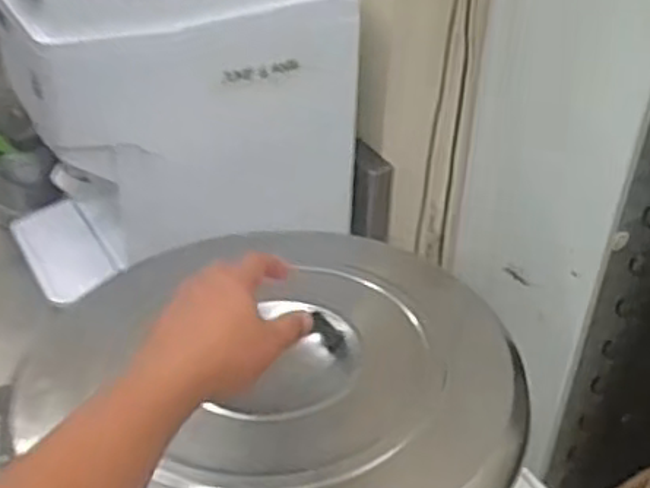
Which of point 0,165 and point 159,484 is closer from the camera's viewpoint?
point 159,484

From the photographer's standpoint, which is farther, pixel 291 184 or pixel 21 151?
pixel 21 151

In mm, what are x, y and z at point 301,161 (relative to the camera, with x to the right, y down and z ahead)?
(-28, -104, 1071)

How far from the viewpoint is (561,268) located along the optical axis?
1241 millimetres

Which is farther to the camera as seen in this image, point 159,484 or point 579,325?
point 579,325

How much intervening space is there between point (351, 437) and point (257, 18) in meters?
0.471

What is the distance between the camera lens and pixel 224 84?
3.214ft

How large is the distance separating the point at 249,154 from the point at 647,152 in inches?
19.57

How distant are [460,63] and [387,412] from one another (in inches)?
19.01

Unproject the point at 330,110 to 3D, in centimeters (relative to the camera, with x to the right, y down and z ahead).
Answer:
(0.8, -16.7, 106.4)

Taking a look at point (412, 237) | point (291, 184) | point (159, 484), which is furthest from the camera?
point (412, 237)

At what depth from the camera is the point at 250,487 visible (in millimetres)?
807

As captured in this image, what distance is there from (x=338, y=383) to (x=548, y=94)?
0.602m

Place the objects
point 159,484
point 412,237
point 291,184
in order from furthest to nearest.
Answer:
1. point 412,237
2. point 291,184
3. point 159,484

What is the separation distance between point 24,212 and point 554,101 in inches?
30.40

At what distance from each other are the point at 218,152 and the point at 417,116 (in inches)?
11.14

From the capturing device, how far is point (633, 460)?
5.223 feet

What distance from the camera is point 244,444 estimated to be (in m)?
0.804

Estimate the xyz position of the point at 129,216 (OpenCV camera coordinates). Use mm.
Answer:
(-224, -32, 1017)

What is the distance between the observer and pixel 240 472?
801 millimetres

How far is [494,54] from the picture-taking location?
4.103 feet

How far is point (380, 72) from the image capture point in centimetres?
113.7

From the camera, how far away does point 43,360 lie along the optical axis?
0.862 m
